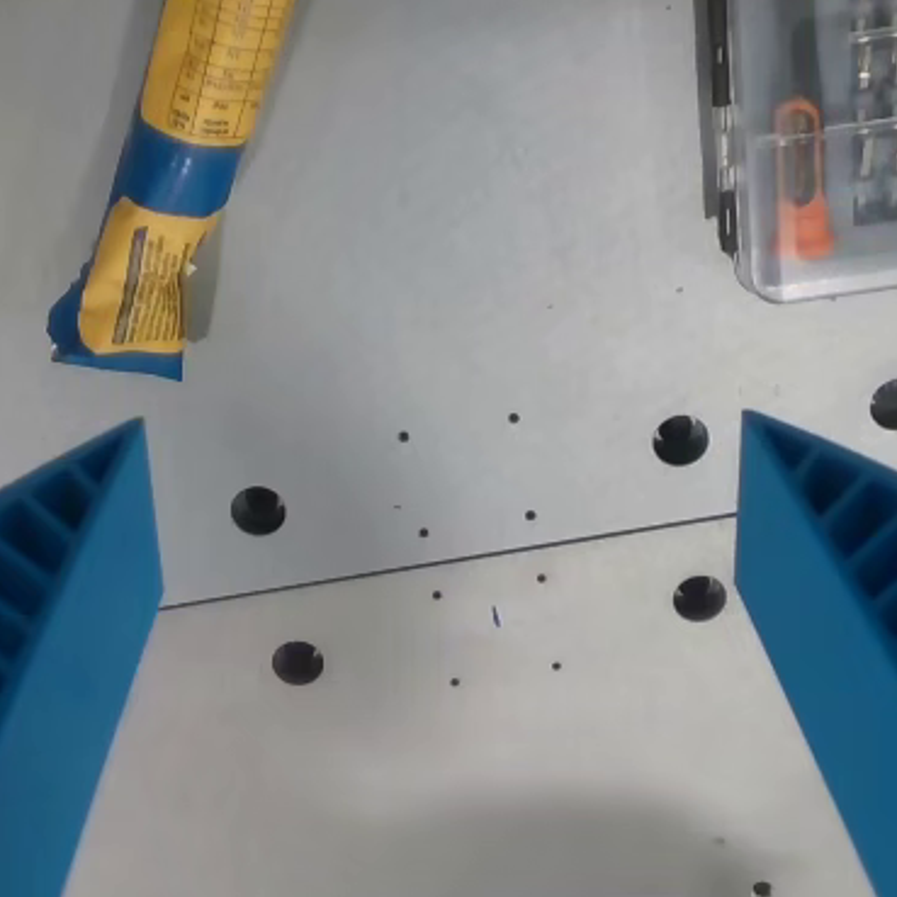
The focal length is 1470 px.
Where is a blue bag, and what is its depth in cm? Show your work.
Pixel: (200, 100)
Edge pixels: (144, 87), (255, 123)
Size in pixels = √((255 − 144)² + (123 − 87)²) = 117 px
Actual size ≈ 3.1 cm
Depth = focal length × actual size ÷ size in pixels = 1470 × 3.1 ÷ 117 = 38.9 cm
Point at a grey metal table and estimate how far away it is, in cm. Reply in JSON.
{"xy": [475, 202], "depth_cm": 44.6}
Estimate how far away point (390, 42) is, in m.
0.42
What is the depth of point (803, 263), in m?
0.43
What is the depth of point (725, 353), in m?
0.47
